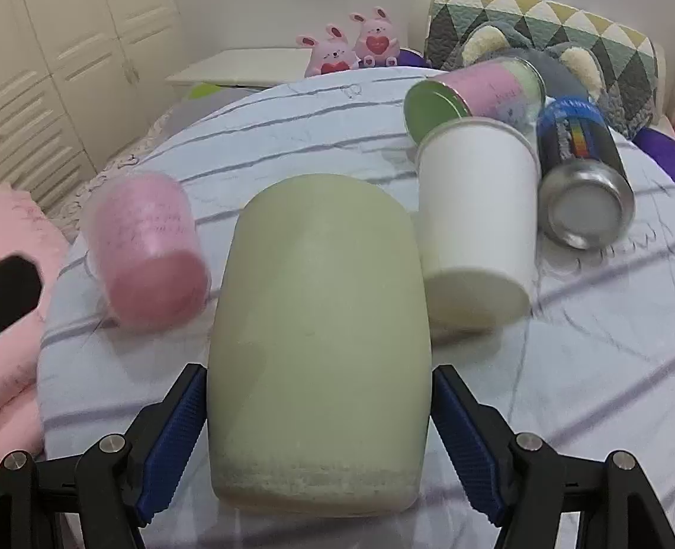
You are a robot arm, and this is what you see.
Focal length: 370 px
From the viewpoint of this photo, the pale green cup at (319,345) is 9.0 centimeters away.
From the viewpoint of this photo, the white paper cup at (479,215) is 14.2 centimeters away.
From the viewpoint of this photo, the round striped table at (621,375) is 13.4 centimeters away.
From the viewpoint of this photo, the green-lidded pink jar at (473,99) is 21.3 centimeters away.
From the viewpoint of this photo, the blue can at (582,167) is 15.6 centimeters away.
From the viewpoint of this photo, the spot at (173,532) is 10.8 centimeters away.
